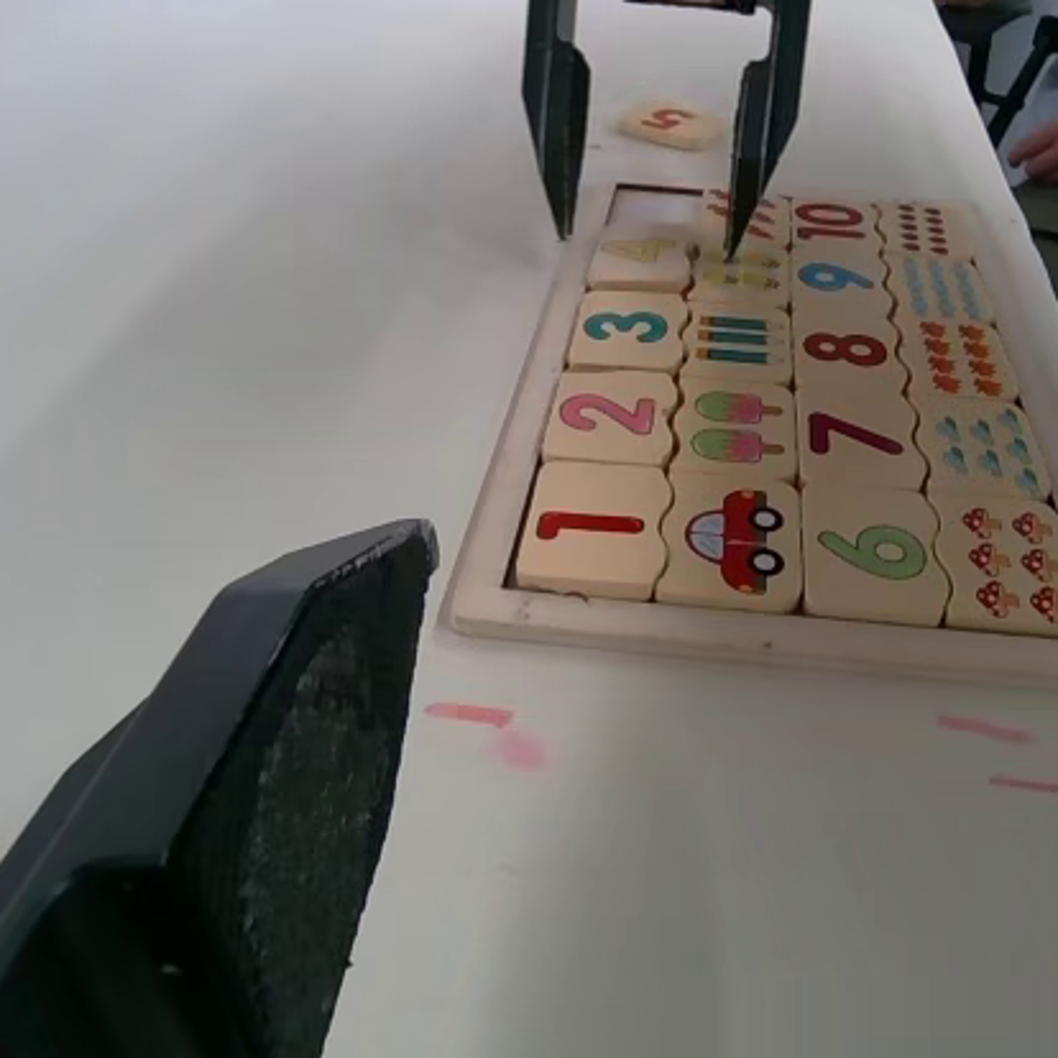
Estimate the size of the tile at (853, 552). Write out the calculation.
Real span ≈ 2.7 cm
Endpoints: (804, 549), (937, 559)
Span in pixels = √((937 - 804)² + (559 - 549)²) = 133 px
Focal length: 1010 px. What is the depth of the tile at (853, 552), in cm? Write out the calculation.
Depth = focal length · real span / span in pixels = 1010 · 2.7 / 133 = 20.5 cm
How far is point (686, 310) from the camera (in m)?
0.272
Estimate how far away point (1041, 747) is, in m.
0.175
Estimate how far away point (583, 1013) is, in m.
0.137
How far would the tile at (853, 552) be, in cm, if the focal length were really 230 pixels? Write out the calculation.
Depth = focal length · real span / span in pixels = 230 · 2.7 / 133 = 4.7 cm
